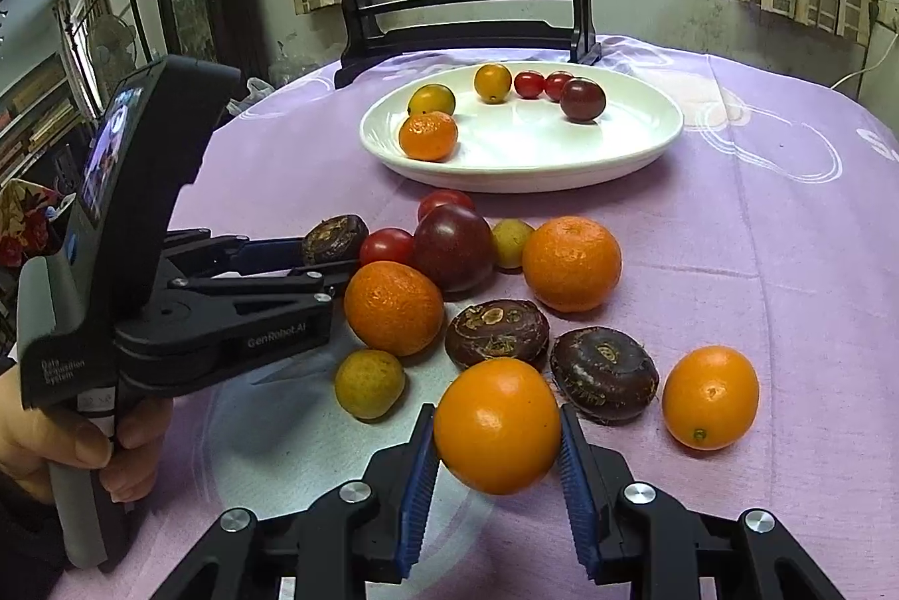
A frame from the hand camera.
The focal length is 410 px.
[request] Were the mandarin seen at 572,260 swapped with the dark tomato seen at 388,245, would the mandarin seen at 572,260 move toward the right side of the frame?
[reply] no
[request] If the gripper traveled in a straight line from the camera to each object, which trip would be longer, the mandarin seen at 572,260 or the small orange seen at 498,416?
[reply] the mandarin
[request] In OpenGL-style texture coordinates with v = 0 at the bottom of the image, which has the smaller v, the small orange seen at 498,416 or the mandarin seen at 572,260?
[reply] the small orange
